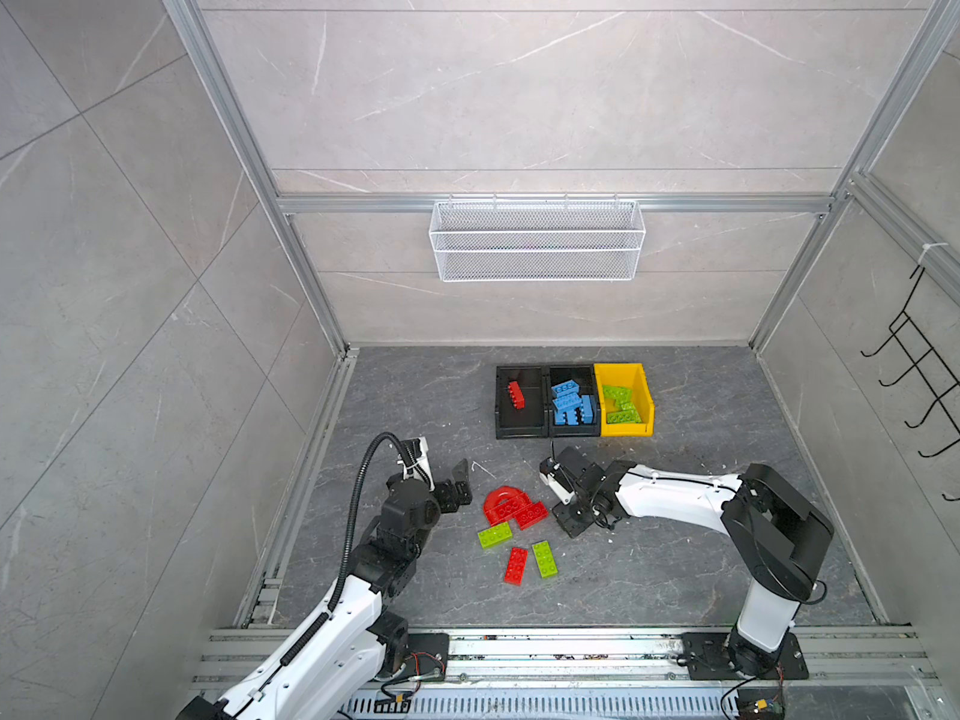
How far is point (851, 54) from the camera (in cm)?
75.2
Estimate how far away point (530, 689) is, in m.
0.724
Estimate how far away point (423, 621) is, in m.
0.795
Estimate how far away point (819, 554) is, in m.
0.486
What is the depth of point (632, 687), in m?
0.726
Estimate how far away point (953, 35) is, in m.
0.707
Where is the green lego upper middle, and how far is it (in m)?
(625, 413), 1.055 m
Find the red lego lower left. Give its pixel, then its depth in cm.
(516, 564), 83.7 cm
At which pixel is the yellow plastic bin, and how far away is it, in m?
(626, 398), 1.106 m
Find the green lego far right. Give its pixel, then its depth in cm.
(618, 396), 109.4 cm
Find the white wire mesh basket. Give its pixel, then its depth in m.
(463, 248), 0.956 m
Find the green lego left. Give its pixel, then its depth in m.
(497, 534), 0.873 m
